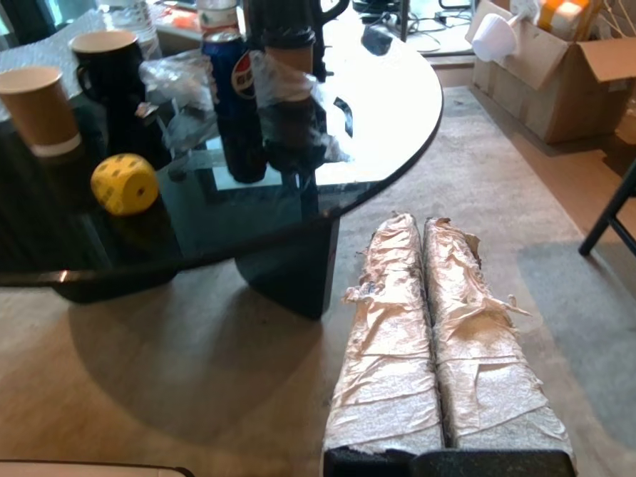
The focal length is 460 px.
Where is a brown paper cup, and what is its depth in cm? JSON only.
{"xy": [28, 90], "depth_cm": 55.2}
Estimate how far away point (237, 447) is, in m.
0.773
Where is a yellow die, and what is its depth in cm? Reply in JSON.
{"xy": [123, 180], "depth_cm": 49.9}
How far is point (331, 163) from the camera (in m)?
0.620
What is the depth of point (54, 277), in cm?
45.2
